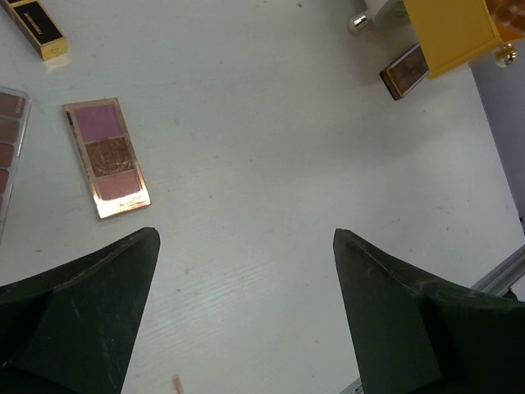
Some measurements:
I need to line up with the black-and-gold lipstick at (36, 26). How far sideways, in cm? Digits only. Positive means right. -17.8
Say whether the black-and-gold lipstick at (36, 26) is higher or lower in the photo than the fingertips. higher
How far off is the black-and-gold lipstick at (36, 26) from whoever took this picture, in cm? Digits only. 26.3
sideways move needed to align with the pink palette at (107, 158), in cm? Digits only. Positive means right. -13.1
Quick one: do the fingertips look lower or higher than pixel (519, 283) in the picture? higher
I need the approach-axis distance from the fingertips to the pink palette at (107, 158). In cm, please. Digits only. 13.1
